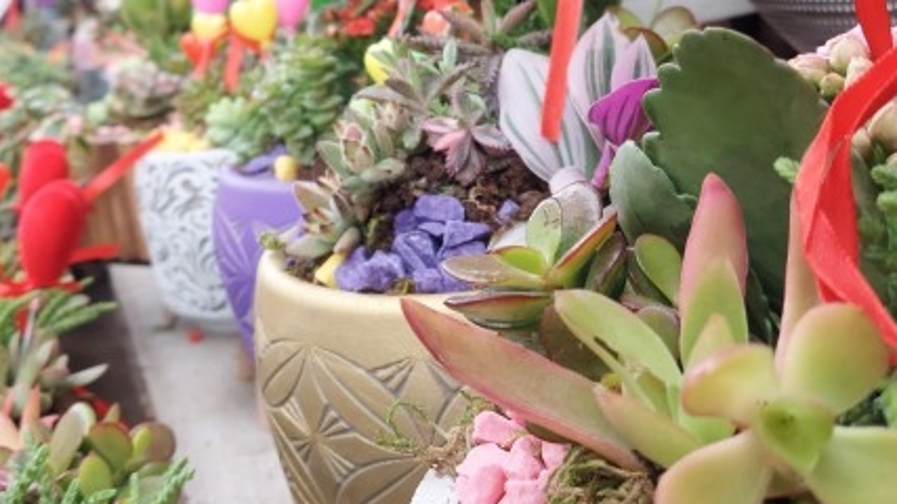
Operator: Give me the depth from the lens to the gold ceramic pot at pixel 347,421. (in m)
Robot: 0.442 m.
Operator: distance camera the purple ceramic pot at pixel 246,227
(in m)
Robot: 0.613 m.
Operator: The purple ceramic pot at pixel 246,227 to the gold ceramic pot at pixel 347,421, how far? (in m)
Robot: 0.184 m.
